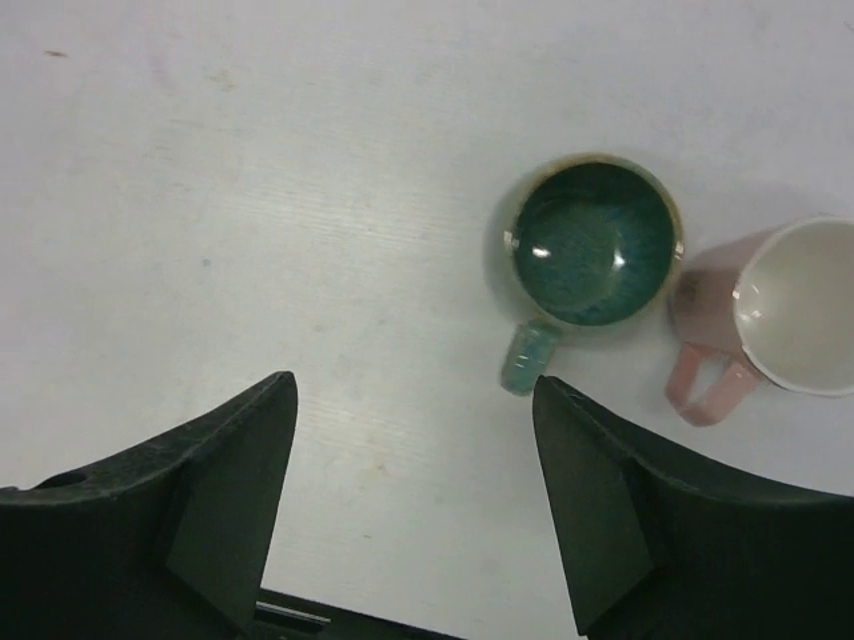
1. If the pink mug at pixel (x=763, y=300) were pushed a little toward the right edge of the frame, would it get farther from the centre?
Yes
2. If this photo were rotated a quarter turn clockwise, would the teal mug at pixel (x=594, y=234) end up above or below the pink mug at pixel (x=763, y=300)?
Above
